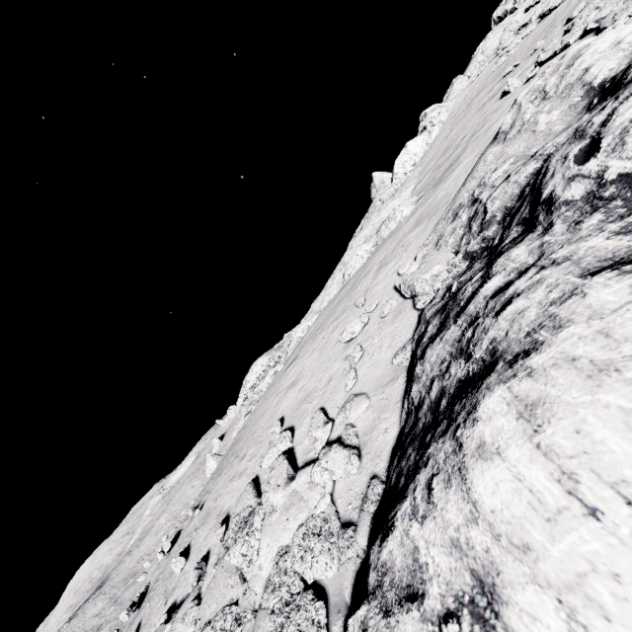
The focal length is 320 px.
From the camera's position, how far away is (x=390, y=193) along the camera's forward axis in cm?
2319

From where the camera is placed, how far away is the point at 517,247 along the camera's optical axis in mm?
4613

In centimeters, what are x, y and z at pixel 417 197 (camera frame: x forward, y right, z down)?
(1609, 516, -606)

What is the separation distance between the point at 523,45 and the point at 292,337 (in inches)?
938

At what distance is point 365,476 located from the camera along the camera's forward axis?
6.05 metres

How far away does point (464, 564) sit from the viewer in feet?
9.24

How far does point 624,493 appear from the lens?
2.03 m

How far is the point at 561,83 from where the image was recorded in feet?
25.5

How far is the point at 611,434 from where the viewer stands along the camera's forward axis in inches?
86.1

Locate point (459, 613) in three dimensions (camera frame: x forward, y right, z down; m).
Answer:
(2.64, 1.20, 2.49)

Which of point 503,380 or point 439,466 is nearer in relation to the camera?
point 503,380

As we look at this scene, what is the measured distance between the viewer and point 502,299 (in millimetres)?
3949

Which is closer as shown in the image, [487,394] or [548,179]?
[487,394]

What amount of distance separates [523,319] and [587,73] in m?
7.74

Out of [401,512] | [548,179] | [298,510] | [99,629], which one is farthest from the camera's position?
[99,629]

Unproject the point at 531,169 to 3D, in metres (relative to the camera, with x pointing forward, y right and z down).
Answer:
(6.30, 4.30, -2.92)

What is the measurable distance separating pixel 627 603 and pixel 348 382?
6.54 metres

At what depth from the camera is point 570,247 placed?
3596mm

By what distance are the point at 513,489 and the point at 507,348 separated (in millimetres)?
1391

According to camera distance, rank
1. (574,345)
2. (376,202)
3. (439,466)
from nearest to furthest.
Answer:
(574,345) → (439,466) → (376,202)

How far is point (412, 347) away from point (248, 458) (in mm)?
7804

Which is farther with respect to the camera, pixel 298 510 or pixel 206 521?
pixel 206 521

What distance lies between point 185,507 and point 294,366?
213 ft
